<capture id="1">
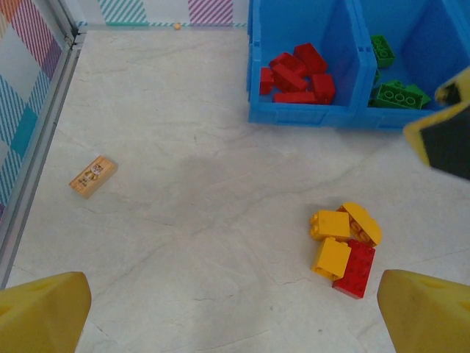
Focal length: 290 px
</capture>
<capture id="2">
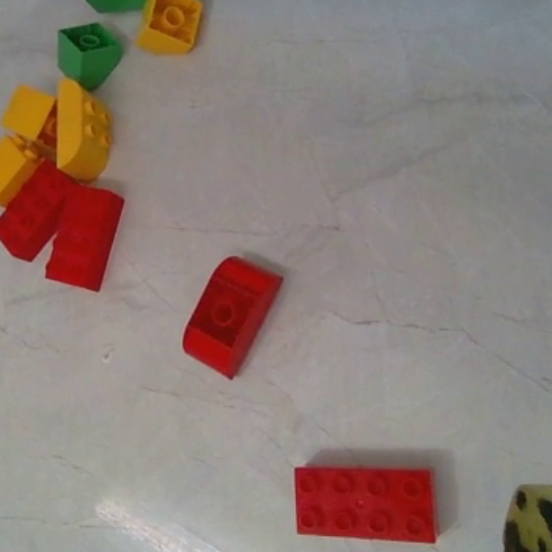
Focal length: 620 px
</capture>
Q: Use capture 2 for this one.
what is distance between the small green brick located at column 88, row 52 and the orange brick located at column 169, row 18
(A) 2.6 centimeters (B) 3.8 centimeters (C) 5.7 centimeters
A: (C)
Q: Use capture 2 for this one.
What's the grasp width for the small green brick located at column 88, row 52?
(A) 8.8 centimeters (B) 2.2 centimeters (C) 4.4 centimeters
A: (C)
